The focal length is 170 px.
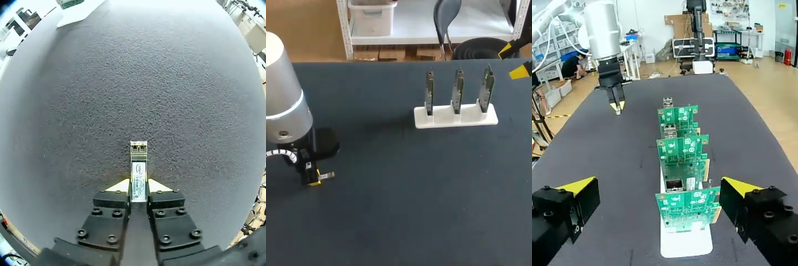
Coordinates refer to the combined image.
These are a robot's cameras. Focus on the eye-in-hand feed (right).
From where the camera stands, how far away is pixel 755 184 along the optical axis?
28.6 centimetres

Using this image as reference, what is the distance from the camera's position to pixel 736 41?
3.52m

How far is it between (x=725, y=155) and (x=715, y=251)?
21.5 centimetres

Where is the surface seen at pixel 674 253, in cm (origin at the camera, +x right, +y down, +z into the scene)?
(1.3, 18.2, 20.7)

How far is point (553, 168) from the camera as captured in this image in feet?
1.25

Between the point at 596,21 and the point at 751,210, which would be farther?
the point at 596,21

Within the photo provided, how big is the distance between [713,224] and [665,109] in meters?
0.20

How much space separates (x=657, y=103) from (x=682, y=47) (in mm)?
3201

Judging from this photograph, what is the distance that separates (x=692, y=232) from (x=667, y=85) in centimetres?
60.4

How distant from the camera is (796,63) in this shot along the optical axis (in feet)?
9.85

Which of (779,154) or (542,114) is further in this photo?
(542,114)

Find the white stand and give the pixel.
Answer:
(684, 243)

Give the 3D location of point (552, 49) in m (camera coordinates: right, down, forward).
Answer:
(-3.314, -2.363, 3.651)

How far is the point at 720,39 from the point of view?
139.28 inches

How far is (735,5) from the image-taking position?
9.941 ft

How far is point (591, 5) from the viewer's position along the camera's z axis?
0.35 meters

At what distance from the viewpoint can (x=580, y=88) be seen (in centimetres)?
320.9
